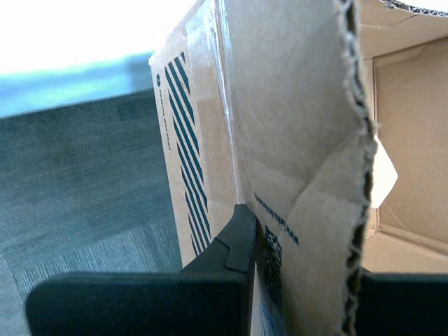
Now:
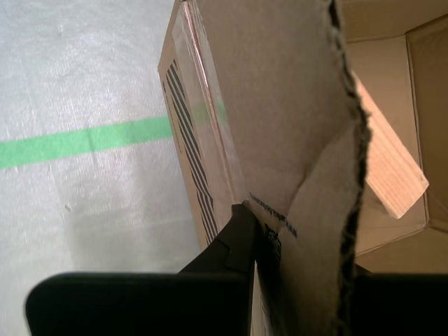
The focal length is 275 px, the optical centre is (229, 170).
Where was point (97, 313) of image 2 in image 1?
on the gripper
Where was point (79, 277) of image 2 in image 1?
on the gripper
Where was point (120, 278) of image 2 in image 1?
on the gripper
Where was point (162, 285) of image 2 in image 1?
on the gripper
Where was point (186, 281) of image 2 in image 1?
on the gripper
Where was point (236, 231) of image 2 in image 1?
on the gripper
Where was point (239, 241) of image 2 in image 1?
on the gripper
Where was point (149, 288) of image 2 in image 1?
on the gripper
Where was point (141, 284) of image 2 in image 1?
on the gripper
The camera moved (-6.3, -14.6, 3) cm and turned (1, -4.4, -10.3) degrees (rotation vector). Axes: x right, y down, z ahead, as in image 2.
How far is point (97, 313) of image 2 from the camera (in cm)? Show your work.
In image 1: it moves with the camera, so can't triangulate
Depth ≈ 3.4 cm
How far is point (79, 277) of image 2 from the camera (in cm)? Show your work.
In image 1: it moves with the camera, so can't triangulate
Depth ≈ 3.3 cm
